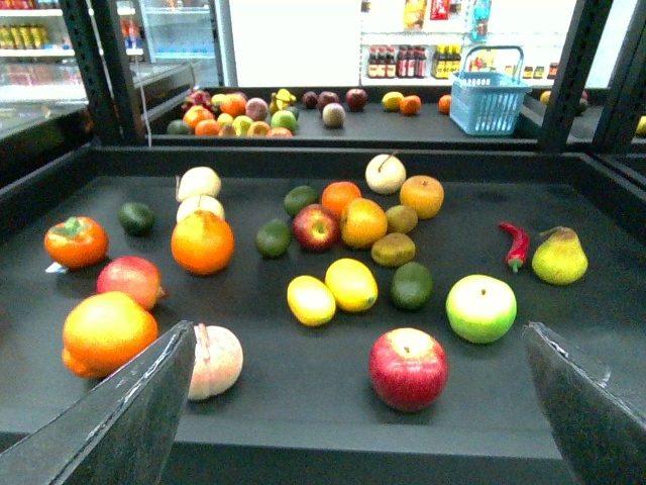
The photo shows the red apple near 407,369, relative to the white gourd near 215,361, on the right.
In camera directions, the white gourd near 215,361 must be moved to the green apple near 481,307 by 312 millimetres right, 45 millimetres up and 78 millimetres forward.
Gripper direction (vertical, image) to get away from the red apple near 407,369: up.
